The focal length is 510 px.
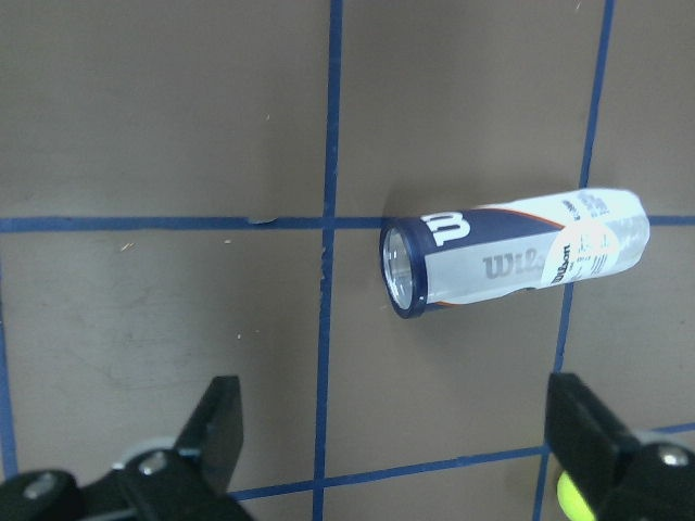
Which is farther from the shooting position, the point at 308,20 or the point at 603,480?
the point at 308,20

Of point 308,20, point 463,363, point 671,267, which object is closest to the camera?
point 308,20

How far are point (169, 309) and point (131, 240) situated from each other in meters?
0.06

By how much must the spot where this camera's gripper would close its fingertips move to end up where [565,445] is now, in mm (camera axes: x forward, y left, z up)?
(-28, -43, -10)

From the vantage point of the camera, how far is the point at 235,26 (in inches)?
14.13

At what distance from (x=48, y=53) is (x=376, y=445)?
0.40 meters

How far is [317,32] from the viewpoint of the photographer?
0.38 meters

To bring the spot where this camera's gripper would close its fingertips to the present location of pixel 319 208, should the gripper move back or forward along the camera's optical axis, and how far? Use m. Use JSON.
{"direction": "forward", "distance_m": 0.245}

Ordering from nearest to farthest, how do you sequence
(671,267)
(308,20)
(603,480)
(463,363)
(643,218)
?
1. (603,480)
2. (308,20)
3. (643,218)
4. (463,363)
5. (671,267)

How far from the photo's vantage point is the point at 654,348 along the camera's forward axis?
0.54 m

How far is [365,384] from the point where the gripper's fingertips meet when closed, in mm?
300

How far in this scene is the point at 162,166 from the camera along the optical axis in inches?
14.40

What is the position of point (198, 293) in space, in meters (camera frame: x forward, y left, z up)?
(0.392, 0.122, -0.027)

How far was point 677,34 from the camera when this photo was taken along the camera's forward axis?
0.46 meters

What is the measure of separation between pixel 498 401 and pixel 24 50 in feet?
1.57

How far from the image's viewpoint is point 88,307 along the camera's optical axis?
37.2cm

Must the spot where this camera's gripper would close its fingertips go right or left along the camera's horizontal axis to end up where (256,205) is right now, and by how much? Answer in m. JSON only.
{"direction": "left", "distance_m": 0.088}

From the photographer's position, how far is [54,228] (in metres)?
0.35

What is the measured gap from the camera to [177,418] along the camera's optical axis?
40.9cm

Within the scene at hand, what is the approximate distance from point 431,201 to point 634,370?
0.30 metres

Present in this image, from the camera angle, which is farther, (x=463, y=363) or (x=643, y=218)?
(x=463, y=363)

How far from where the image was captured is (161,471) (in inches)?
3.80

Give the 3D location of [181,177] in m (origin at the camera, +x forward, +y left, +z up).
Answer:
(0.371, 0.127, 0.059)

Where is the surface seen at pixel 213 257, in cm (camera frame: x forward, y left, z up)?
(39.0, 11.0, 0.1)

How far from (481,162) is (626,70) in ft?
0.53

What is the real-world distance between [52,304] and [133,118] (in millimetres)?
146

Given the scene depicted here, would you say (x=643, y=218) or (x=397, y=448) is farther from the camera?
(x=397, y=448)
